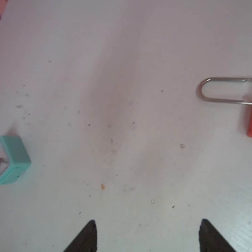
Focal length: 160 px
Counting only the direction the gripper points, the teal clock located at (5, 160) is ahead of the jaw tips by 15.9 cm.
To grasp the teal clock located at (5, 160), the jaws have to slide left.
